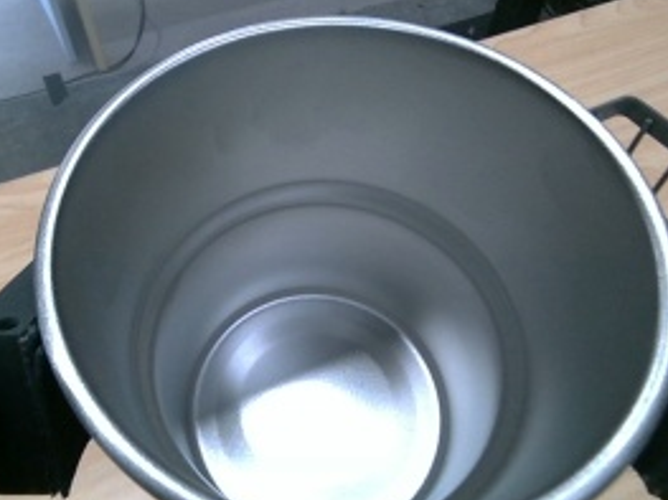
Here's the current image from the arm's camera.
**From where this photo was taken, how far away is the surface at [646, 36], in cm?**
48.6 cm

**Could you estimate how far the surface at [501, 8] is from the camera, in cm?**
147.1 cm

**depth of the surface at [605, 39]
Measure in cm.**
48.1 cm

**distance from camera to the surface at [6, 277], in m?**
0.307 m

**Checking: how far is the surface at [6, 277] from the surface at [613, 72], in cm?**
46.3 cm

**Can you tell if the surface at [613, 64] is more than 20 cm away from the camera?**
Yes

